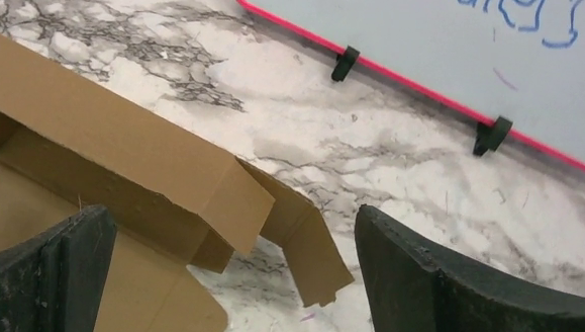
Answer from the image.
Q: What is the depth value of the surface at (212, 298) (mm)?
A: 316 millimeters
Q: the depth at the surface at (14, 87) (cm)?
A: 24.1 centimeters
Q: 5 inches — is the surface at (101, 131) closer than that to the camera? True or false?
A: false
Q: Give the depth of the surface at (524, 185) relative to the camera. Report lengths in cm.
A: 43.4 centimeters
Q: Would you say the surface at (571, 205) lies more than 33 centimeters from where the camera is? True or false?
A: true
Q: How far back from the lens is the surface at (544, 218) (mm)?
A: 424 millimeters
